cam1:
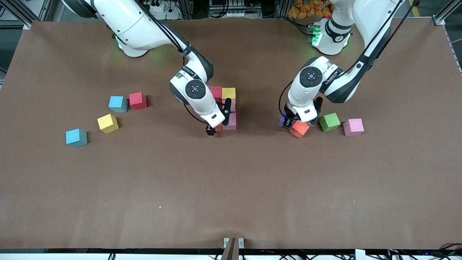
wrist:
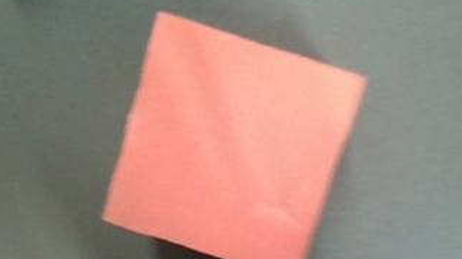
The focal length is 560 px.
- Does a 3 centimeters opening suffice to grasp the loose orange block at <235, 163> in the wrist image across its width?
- No
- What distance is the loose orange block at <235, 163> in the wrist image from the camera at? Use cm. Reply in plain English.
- I'd say 15.9 centimeters.
